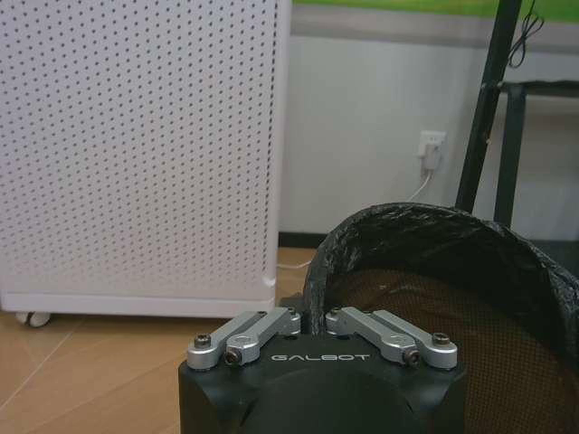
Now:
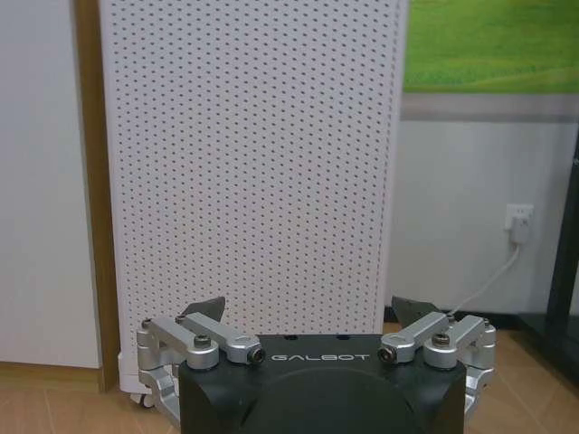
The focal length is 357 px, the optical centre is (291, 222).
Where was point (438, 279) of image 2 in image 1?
[354, 205]
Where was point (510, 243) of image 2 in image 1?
[422, 170]
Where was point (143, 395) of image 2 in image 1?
[30, 314]
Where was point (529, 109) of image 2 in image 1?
[447, 32]
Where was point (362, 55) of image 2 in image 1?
out of view
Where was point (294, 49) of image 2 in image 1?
out of view
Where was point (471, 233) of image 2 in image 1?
[387, 159]
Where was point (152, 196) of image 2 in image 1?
[10, 90]
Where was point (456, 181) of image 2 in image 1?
[373, 105]
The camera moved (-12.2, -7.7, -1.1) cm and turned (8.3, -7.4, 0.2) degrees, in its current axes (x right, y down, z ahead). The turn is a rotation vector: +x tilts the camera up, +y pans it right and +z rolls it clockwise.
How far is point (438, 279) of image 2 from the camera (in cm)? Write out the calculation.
In image 1: (354, 205)
Lens distortion: small
Corrected for the turn = (354, 205) rotated by (-8.3, 7.4, -0.2) degrees = (403, 257)
Shift in x = 403 - 438 = -35 px
Pixels from centre = 403 - 291 = 112 px
Depth = (focal length · move right - pixels from centre · move ahead) / shift = (357 · (-12.2) - 112 · (-1.1)) / (-35) = (-4355.4 - (-123.2)) / (-35) = -4232.2 / (-35) = 120.9 cm
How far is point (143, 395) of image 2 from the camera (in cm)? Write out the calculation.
In image 1: (30, 314)
Lens distortion: small
Corrected for the turn = (30, 314) rotated by (-8.3, 7.4, -0.2) degrees = (85, 362)
Shift in x = 85 - 143 = -58 px
Pixels from centre = 85 - 291 = -206 px
Depth = (focal length · move right - pixels from centre · move ahead) / shift = (357 · (-12.2) - (-206) · (-1.1)) / (-58) = (-4355.4 - 226.6) / (-58) = -4582 / (-58) = 79.0 cm
